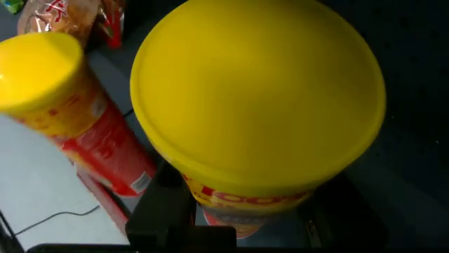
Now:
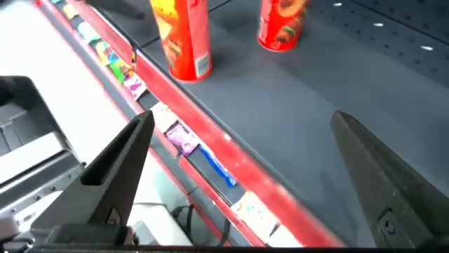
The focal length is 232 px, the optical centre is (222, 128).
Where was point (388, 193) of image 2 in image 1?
on the gripper
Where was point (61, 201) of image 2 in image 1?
on the gripper
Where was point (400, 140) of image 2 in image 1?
out of view
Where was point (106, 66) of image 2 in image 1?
hidden
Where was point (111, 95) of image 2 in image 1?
hidden
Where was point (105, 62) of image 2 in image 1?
hidden
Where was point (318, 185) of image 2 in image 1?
out of view
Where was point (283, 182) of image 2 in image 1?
out of view
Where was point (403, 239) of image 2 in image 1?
on the gripper
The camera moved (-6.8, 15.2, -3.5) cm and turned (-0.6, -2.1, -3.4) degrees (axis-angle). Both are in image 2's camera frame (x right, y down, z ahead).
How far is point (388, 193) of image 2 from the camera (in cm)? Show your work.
Match in image 1: it moves with the camera, so can't triangulate
Estimated depth ≈ 8.1 cm
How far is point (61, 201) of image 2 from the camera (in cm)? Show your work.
Match in image 1: it moves with the camera, so can't triangulate
Estimated depth ≈ 7.3 cm
